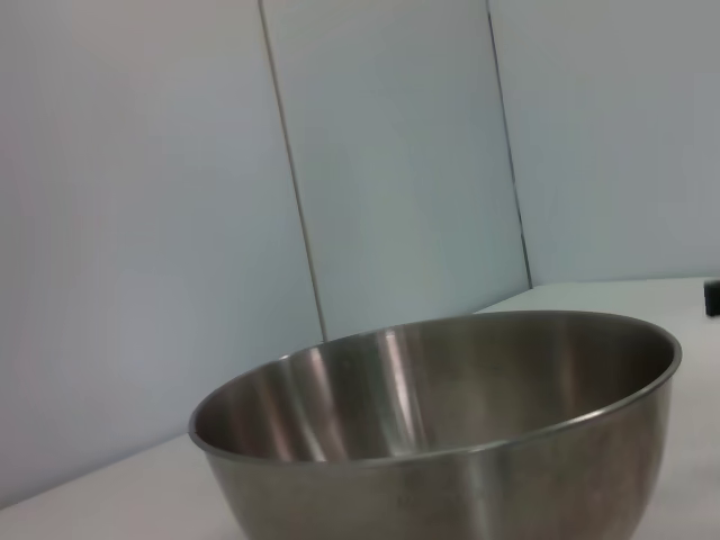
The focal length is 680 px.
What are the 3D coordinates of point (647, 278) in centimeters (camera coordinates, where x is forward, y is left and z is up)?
(81.3, -34.7, -0.6)

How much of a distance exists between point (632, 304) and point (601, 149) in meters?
0.193

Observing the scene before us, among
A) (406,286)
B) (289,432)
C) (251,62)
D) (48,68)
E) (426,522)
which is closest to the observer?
(426,522)

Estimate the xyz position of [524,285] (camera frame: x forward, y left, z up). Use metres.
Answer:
(0.910, -0.228, -0.016)

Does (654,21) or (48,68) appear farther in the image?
(654,21)

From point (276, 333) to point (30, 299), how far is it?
221 millimetres

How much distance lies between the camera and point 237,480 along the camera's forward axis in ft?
0.766

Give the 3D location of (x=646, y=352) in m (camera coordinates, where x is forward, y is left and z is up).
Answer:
(0.287, -0.122, -0.033)

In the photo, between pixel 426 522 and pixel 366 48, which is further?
pixel 366 48

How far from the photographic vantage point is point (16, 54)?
1.637ft

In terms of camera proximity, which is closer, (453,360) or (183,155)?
(453,360)

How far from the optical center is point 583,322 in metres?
0.335

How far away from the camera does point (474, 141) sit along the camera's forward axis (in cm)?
83.5

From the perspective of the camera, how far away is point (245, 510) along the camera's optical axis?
0.239 metres

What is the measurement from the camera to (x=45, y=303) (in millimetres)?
518

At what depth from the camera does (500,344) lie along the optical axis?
371mm

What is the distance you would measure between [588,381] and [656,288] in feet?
1.668

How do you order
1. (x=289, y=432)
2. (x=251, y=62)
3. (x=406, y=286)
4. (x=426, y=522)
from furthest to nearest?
(x=406, y=286) > (x=251, y=62) > (x=289, y=432) > (x=426, y=522)

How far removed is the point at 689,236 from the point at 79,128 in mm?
629

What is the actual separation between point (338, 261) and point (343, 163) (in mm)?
101

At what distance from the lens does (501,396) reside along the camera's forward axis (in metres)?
0.366

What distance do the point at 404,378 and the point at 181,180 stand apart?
29.9cm

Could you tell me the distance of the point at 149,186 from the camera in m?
0.567
